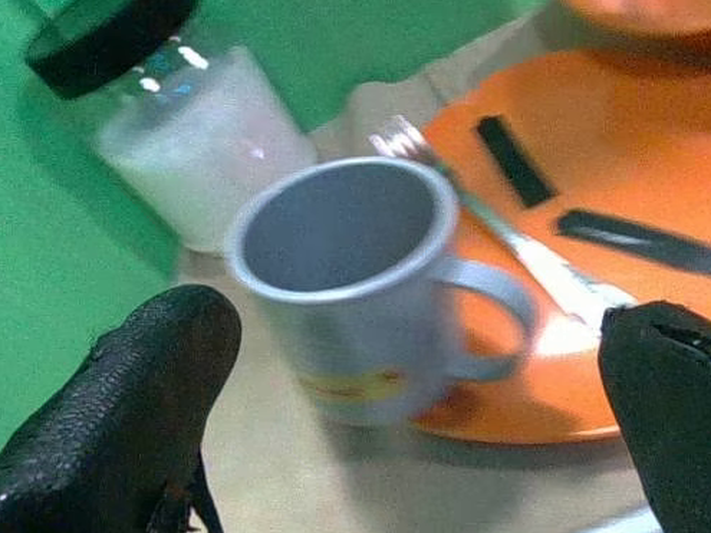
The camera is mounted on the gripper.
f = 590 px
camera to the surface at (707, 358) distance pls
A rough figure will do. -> Approx. 7 centimeters.
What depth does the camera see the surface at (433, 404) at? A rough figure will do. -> Approx. 23 centimeters.
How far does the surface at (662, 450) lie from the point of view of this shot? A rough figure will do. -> Approx. 8 centimeters.
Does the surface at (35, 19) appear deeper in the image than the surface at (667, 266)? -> Yep.
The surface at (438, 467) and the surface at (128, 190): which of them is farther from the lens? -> The surface at (128, 190).
